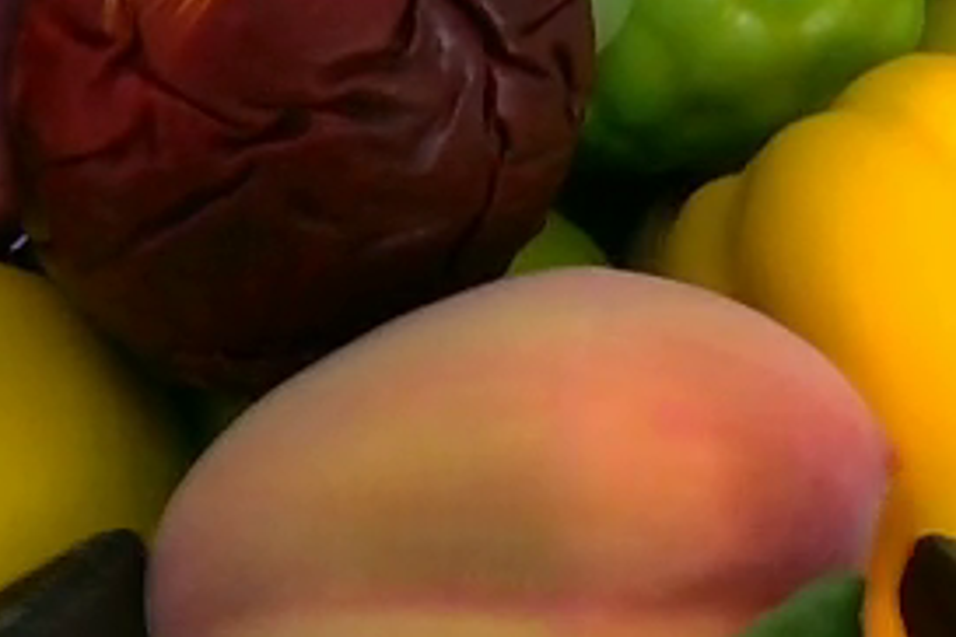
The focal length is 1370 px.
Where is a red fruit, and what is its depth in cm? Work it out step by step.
Position in the image: (306, 47)
Edges: (20, 25), (580, 112)
Size in pixels = sqrt((580 - 20)^2 + (112 - 25)^2) = 567 px
Actual size ≈ 5.5 cm
Depth = focal length * actual size / size in pixels = 1370 * 5.5 / 567 = 13.3 cm
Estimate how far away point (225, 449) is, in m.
0.133
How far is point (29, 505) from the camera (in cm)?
14.7
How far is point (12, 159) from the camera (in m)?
0.136
